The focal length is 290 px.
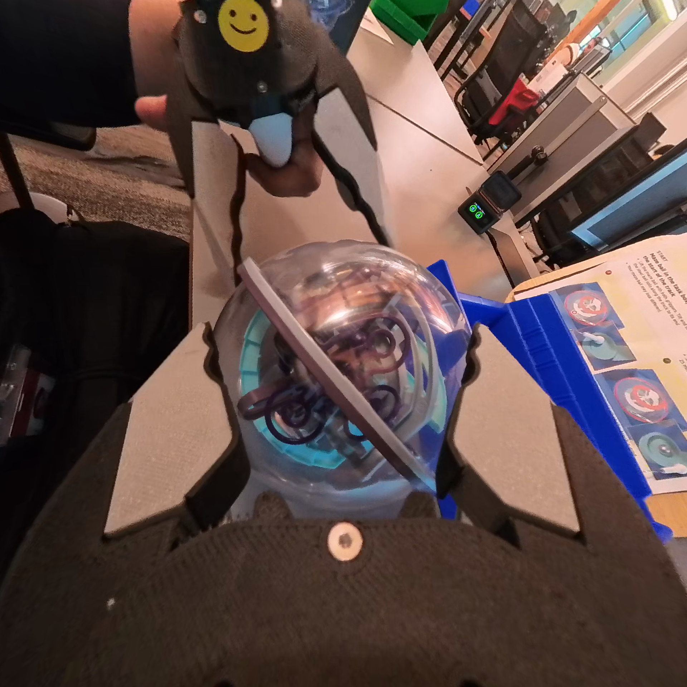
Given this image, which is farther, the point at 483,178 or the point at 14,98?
the point at 483,178

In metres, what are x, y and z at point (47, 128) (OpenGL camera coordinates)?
(-0.309, 0.224, -0.301)

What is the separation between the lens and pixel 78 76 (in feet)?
0.761

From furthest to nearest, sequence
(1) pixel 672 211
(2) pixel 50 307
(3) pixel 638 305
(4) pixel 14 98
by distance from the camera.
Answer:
(1) pixel 672 211
(3) pixel 638 305
(2) pixel 50 307
(4) pixel 14 98

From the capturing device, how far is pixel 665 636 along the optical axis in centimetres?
4.3

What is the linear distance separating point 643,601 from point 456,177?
2.653ft

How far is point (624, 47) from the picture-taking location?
187.91 inches

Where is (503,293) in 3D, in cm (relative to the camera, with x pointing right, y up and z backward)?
(30.8, 9.6, -55.6)

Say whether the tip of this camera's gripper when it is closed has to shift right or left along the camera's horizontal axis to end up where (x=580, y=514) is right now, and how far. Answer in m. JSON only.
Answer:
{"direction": "right", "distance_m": 0.048}

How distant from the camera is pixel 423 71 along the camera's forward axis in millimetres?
920

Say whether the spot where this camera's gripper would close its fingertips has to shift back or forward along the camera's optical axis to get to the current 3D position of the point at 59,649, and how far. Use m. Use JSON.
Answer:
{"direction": "back", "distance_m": 0.111}

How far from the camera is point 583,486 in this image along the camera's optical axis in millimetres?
63

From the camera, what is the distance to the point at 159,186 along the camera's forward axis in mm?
1139

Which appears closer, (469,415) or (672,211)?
(469,415)

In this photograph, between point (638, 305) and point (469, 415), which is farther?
point (638, 305)

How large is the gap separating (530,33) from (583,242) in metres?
2.339

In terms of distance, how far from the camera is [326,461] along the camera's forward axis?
122 mm

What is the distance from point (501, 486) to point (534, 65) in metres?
3.900

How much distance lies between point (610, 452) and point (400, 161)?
56.9 cm

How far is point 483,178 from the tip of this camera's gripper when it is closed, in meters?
0.866

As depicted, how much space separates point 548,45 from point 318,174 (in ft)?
12.137

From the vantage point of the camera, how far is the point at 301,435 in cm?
12.0

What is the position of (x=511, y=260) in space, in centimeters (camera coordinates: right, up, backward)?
(37.6, 18.6, -64.6)

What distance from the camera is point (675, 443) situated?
324 millimetres

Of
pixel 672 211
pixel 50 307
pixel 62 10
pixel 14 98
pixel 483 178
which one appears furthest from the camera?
pixel 483 178

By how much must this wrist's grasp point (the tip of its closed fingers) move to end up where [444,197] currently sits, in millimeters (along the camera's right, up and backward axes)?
(213, 292, -451)

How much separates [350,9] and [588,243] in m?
0.683
